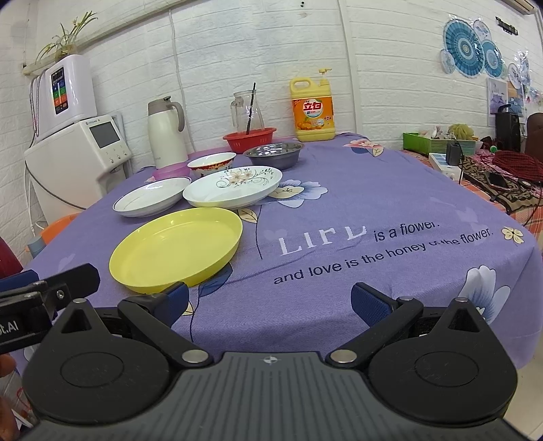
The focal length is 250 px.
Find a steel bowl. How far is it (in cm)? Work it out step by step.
Pixel: (281, 155)
Endpoints: (246, 156), (298, 156)
Size in the image = 298 - 246 = 52 px
Physical size ≈ 11.8 cm
Distance from the camera = focal length · physical size / size in the image = 250 · 11.8 / 52 = 56.7 cm
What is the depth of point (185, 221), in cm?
37.6
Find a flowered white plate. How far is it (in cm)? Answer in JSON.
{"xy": [238, 187], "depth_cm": 48.9}
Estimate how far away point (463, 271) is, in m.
0.194
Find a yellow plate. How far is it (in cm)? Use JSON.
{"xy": [187, 245], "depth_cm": 31.8}
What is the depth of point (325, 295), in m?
0.211
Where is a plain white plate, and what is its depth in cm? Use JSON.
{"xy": [148, 195], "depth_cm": 52.3}
